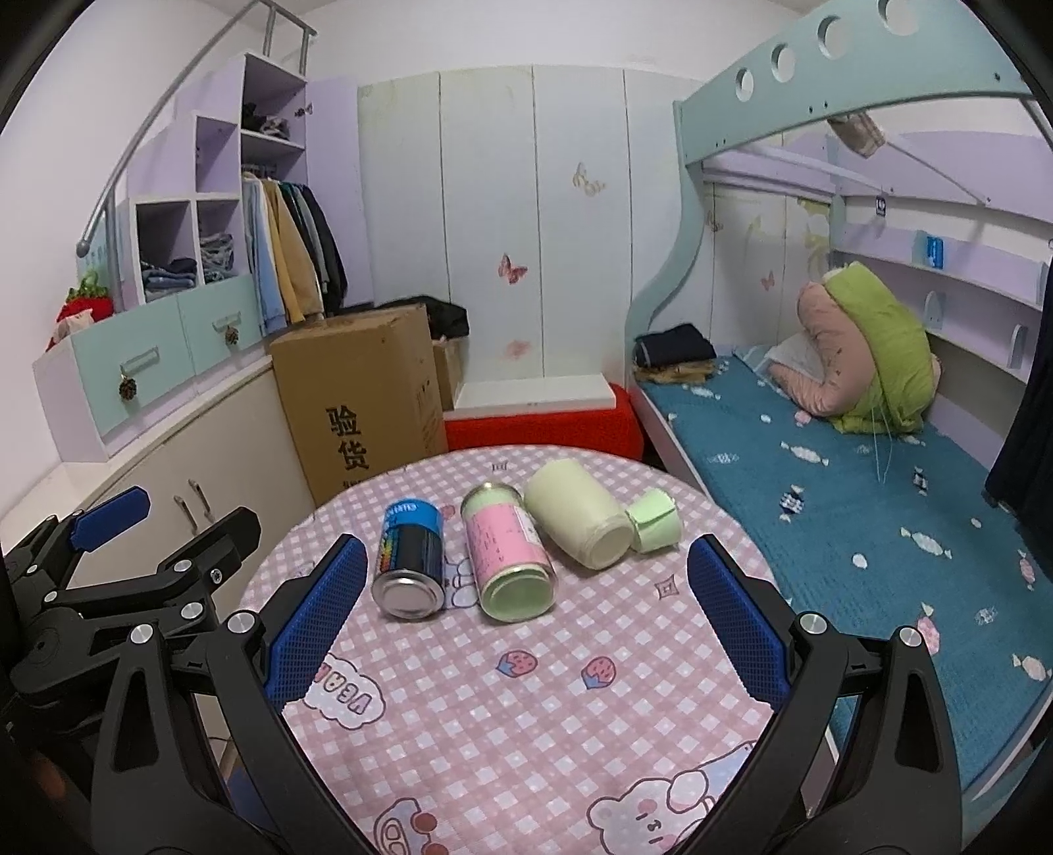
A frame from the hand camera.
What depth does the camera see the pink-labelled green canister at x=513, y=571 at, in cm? 30.4 centimeters
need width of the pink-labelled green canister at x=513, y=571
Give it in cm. 6.3 centimeters
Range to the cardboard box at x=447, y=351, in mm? 1511 millimeters
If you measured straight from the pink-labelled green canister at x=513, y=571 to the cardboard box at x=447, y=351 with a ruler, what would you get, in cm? 130.2 centimeters
